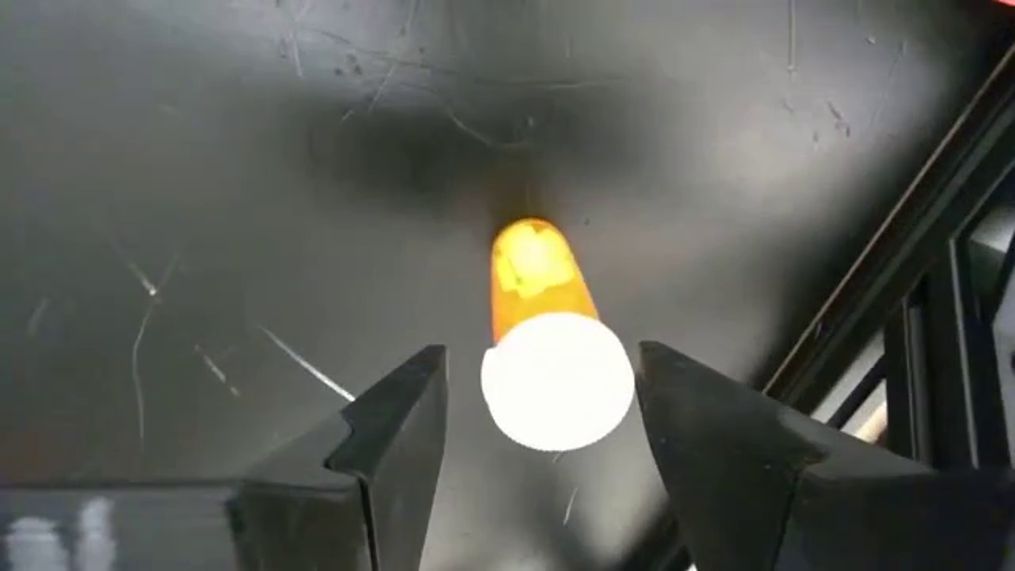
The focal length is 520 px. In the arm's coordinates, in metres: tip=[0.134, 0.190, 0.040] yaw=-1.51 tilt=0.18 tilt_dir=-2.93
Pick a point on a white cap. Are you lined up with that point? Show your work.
White cap: pixel (555, 381)
Going straight down, the gripper lands at: (555, 369)
Offset right in the picture ≈ -0.002 m
Offset up in the picture ≈ 0.012 m, ignoring height (the point only appears below the landing spot because of the viewpoint)
Picture right, in the arm's axes = (cos(yaw), sin(yaw)) = (cos(-1.51), sin(-1.51)) = (0.061, -0.998)
Picture up, in the arm's axes = (-sin(yaw), cos(yaw)) = (0.998, 0.061)
Move = offset right * picture right + offset up * picture up = -0.002 * (0.061, -0.998) + 0.012 * (0.998, 0.061) = (0.012, 0.003) m
Goal = tip + move = (0.134, 0.190) + (0.012, 0.003) = (0.146, 0.193) m
Length of the move = sqrt(0.012^2 + 0.003^2) = 0.012 m
Lined up (within 0.02 m)? 0.012 < 0.02, so yes
